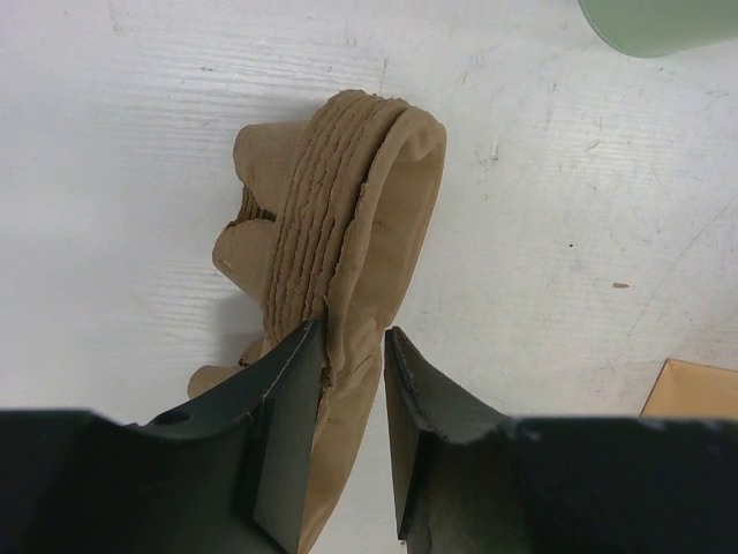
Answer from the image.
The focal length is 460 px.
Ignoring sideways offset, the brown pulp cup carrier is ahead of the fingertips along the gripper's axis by 22 mm.
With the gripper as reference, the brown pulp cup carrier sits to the left.
